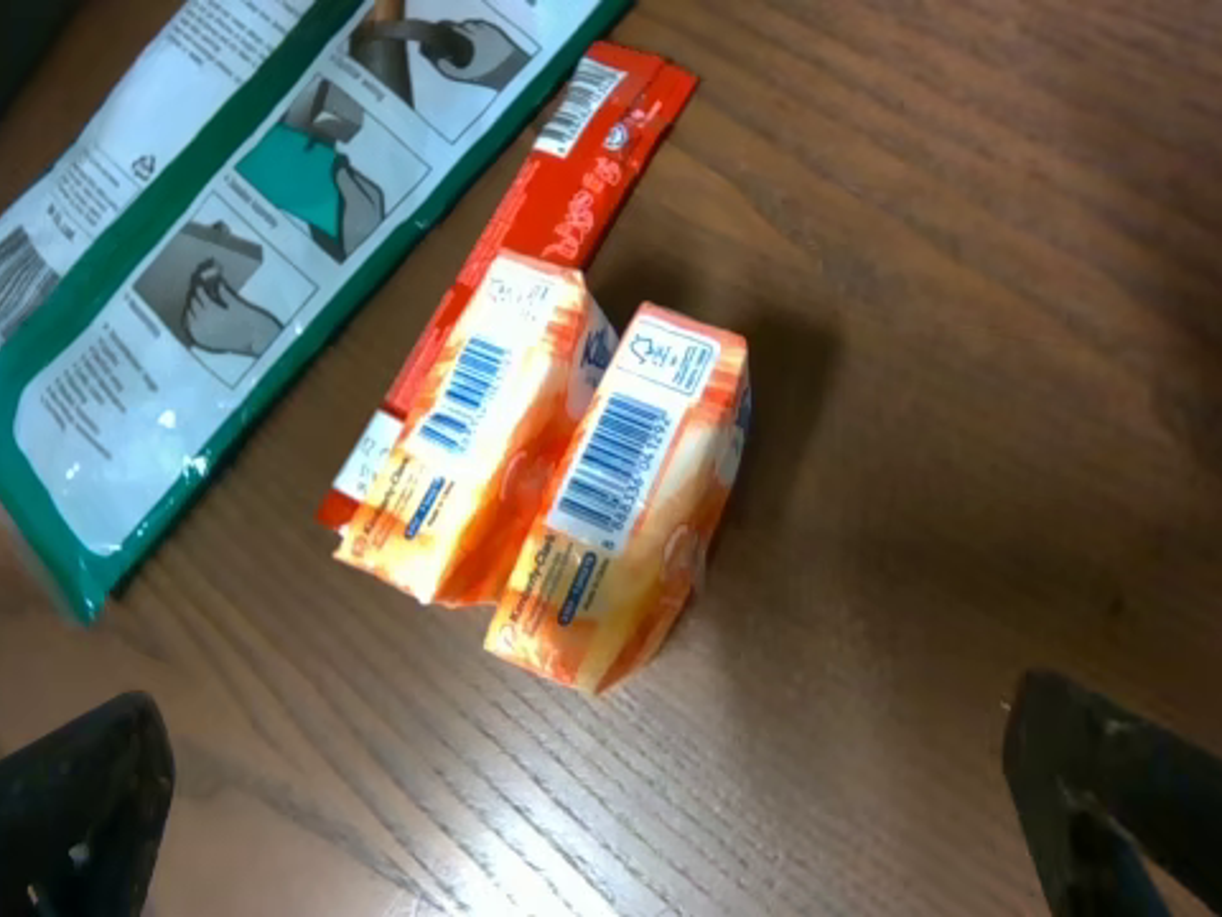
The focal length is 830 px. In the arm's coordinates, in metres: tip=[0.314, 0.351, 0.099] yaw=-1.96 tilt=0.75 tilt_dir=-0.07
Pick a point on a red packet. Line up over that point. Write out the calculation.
Red packet: pixel (625, 98)
Spot straight below the gripper: (697, 724)
Error right in the image ≈ -0.012 m
Error up in the image ≈ 0.161 m
Image right, in the arm's axes = (cos(yaw), sin(yaw)) = (cos(-1.96), sin(-1.96)) = (-0.379, -0.925)
Image up, in the arm's axes = (-sin(yaw), cos(yaw)) = (0.925, -0.379)
Move = error right × image right + error up × image up = -0.012 × (-0.379, -0.925) + 0.161 × (0.925, -0.379) = (0.153, -0.050) m
Target = tip + move = (0.314, 0.351) + (0.153, -0.050) = (0.467, 0.301) m
Distance to move = √(0.153² + (-0.050)²) = 0.161 m
Lined up before moving (within 0.02 m)? 0.161 ≥ 0.02, so no
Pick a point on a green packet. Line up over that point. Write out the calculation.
Green packet: pixel (304, 123)
Spot straight below the gripper: (697, 724)
Error right in the image ≈ -0.106 m
Error up in the image ≈ 0.166 m
Image right, in the arm's axes = (cos(yaw), sin(yaw)) = (cos(-1.96), sin(-1.96)) = (-0.379, -0.925)
Image up, in the arm's axes = (-sin(yaw), cos(yaw)) = (0.925, -0.379)
Move = error right × image right + error up × image up = -0.106 × (-0.379, -0.925) + 0.166 × (0.925, -0.379) = (0.194, 0.035) m
Target = tip + move = (0.314, 0.351) + (0.194, 0.035) = (0.508, 0.386) m
Distance to move = √(0.194² + 0.035²) = 0.197 m
Lined up before moving (within 0.02 m)? 0.197 ≥ 0.02, so no
